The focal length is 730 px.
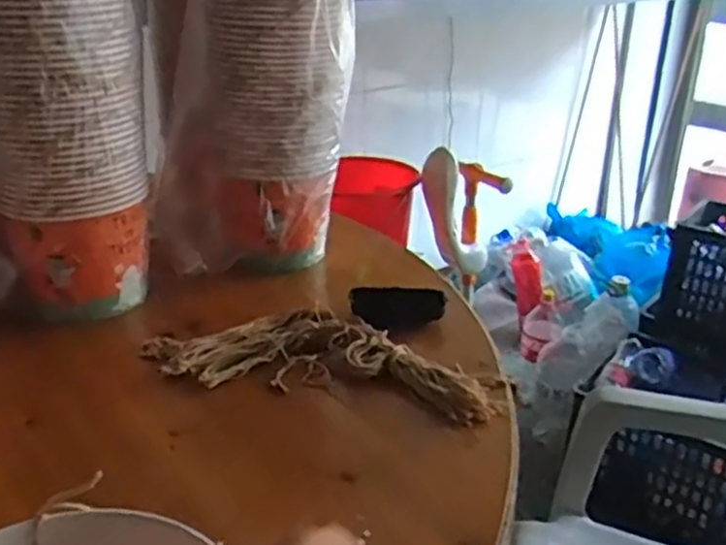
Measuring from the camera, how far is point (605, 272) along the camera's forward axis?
2420mm

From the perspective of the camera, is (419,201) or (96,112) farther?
(419,201)

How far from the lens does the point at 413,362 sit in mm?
732

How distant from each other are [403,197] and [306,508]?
1.286 m

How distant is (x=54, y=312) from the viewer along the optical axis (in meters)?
0.825

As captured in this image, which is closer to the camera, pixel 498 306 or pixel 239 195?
pixel 239 195

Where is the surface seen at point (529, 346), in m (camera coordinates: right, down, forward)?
(0.427, 0.190, 1.895)

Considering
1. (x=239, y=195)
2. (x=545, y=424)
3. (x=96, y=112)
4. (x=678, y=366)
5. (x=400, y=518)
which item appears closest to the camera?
(x=400, y=518)

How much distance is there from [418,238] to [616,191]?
124.8 centimetres

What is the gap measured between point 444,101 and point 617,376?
3.698ft

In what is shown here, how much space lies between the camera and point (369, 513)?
0.565 meters

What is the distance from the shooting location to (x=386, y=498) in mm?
586

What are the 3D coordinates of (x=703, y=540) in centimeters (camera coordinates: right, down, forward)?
(70.1, 55.3, 153.7)

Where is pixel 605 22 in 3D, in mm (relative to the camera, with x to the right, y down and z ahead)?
(805, -829, 2465)

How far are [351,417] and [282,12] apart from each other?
44.9 cm

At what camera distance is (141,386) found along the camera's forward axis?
2.391ft

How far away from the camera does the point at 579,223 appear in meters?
2.843

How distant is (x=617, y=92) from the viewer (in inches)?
103.12

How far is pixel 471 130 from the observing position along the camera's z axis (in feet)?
8.610

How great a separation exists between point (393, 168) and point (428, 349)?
1.070 m

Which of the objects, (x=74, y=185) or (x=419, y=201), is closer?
(x=74, y=185)

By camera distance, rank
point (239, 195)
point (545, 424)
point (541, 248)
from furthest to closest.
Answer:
point (541, 248)
point (545, 424)
point (239, 195)

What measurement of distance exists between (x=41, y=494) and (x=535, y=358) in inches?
57.71
